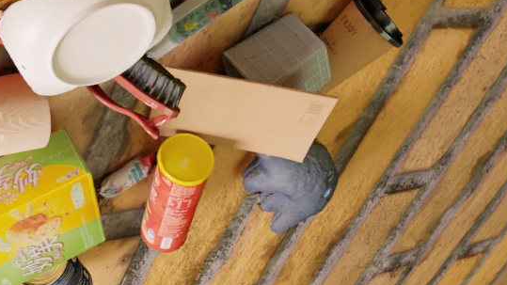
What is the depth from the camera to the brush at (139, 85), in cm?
92.9
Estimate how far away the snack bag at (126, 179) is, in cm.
113.7
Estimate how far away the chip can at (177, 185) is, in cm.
115.2
